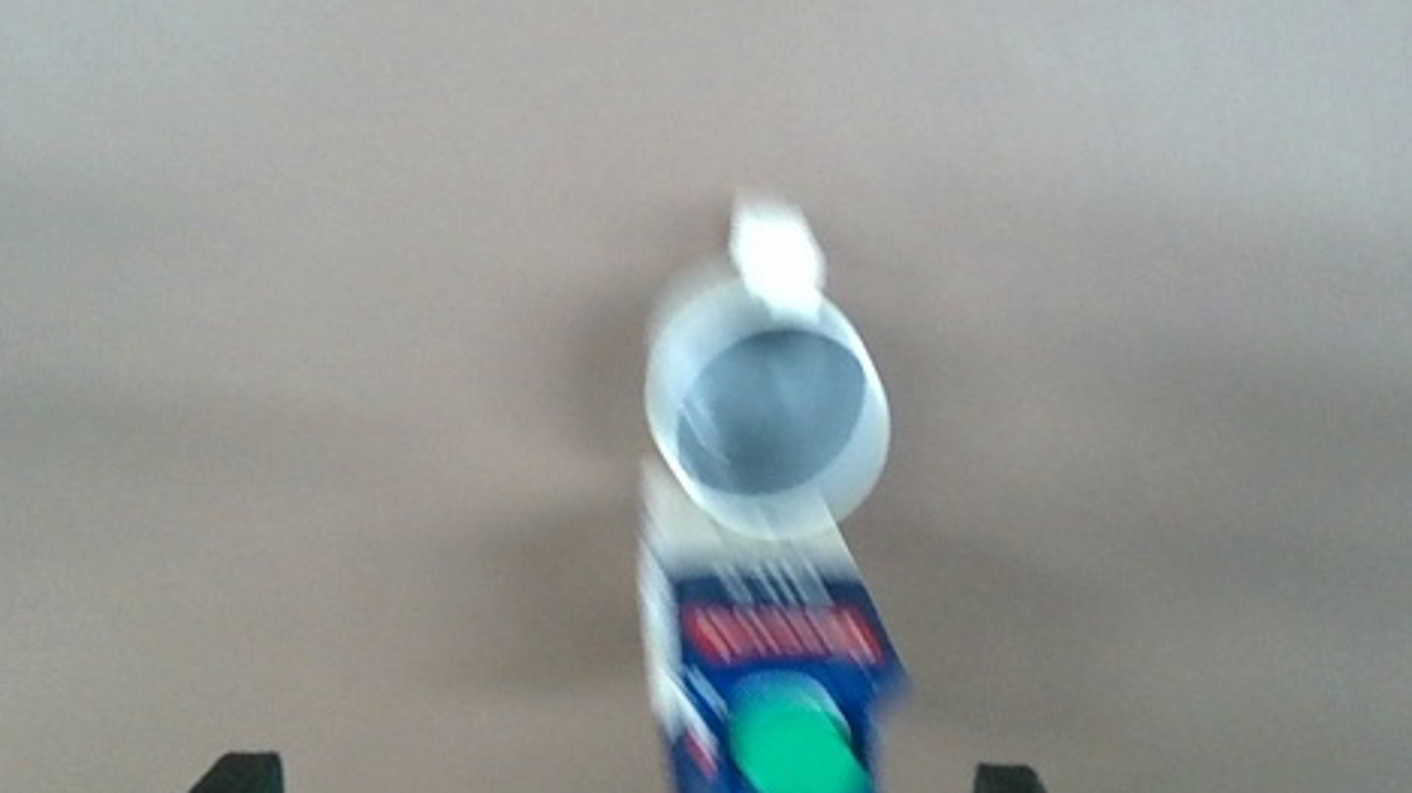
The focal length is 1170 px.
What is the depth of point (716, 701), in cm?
33.9
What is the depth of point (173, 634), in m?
0.528
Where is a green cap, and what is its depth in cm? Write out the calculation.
Location: (791, 749)
Endpoints: (730, 735), (860, 762)
Apparent span = sqrt((860 - 730)^2 + (762 - 735)^2) = 133 px
Physical span ≈ 3.8 cm
Distance = focal length * physical span / apparent span = 1170 * 3.8 / 133 = 33.4 cm
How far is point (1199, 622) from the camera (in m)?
0.564
